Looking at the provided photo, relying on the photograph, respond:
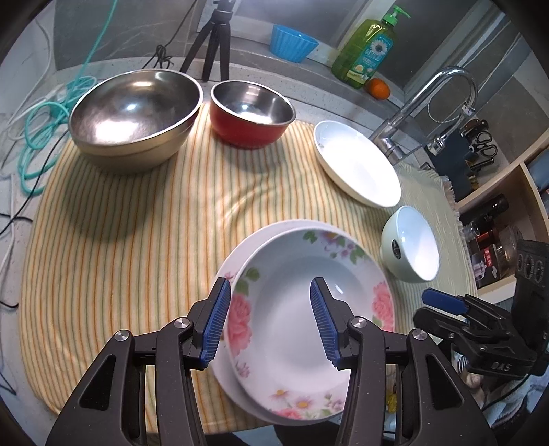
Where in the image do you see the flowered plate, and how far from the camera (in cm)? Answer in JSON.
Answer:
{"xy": [302, 329], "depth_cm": 17.7}

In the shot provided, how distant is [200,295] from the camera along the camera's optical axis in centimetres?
16.8

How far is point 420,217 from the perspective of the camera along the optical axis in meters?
0.26

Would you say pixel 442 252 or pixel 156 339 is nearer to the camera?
pixel 156 339

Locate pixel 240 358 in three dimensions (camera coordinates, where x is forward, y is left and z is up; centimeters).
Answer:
(12.9, 2.2, -9.3)

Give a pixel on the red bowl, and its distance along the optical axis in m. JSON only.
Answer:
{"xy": [252, 113], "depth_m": 0.267}

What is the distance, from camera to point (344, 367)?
2.52 inches

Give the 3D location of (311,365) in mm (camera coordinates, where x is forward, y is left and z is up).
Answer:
(163, -37, -127)

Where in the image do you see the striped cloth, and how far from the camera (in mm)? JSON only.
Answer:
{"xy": [113, 240], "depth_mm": 157}

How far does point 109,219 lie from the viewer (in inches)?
6.35

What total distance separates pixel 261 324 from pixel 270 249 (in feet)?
0.21

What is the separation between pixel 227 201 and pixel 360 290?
0.17 meters

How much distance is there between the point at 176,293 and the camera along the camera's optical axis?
162 millimetres

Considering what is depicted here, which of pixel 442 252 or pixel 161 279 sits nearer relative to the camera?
pixel 161 279

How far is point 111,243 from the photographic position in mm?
155

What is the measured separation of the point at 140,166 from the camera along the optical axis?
16.2cm

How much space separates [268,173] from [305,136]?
0.13 meters

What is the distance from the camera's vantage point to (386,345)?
0.07m

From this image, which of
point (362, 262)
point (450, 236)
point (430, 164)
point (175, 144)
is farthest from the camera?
point (430, 164)

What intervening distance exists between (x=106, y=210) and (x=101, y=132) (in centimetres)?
8.7
